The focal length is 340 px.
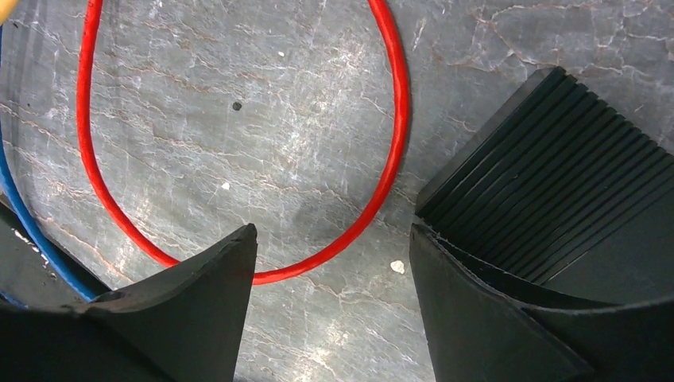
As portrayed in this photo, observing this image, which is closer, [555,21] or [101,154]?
[555,21]

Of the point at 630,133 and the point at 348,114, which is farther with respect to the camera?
the point at 348,114

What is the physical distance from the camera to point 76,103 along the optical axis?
0.182m

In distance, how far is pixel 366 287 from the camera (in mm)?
172

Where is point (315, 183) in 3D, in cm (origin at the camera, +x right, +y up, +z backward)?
(-0.9, 0.4, -16.6)

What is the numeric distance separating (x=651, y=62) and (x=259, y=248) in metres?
0.181

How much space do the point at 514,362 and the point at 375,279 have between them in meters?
0.108

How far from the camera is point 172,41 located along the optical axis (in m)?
0.172

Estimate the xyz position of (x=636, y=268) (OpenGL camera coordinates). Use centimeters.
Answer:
(10.0, -2.5, -11.3)

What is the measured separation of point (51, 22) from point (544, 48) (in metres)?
0.250

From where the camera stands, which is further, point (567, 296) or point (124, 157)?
point (124, 157)

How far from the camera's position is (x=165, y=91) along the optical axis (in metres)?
0.180

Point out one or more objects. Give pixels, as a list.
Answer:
- red cable (399,119)

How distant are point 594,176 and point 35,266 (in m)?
0.342

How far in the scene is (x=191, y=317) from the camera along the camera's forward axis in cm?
8.1

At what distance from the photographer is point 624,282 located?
0.116 metres

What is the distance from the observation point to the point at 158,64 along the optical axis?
0.177 m

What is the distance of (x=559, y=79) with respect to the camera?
0.105 meters
